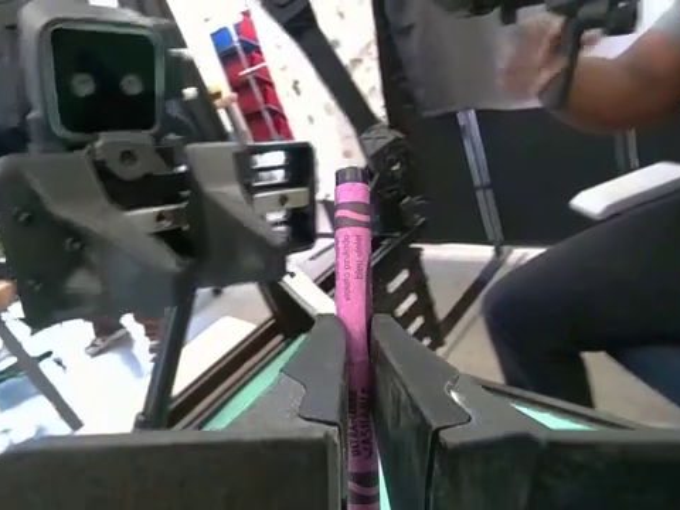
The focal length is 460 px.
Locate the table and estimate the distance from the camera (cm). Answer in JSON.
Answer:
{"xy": [631, 190], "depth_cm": 76.5}

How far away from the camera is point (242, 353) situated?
0.523 meters

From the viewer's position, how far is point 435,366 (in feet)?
0.256

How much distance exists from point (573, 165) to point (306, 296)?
144.5 cm

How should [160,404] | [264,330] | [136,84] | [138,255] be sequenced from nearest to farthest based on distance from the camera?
[138,255], [136,84], [160,404], [264,330]

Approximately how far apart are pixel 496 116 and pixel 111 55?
5.532 feet

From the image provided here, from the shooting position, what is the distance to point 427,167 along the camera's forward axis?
1910mm

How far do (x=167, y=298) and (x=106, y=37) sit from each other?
116 mm

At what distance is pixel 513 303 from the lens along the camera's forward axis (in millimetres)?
677

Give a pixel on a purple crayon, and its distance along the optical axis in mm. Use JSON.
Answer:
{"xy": [352, 255], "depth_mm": 101}

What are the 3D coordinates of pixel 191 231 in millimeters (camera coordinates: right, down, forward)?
(-69, -11, 209)

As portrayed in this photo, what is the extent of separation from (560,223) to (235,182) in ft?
5.741

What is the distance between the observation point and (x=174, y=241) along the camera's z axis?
21.4 centimetres

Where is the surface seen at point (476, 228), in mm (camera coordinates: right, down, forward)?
(565, -108, 1939)

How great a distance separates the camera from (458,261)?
2037 millimetres

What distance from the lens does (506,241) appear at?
188.9cm

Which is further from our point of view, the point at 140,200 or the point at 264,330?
the point at 264,330

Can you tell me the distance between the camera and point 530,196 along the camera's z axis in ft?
5.742

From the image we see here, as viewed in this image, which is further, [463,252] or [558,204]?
[463,252]
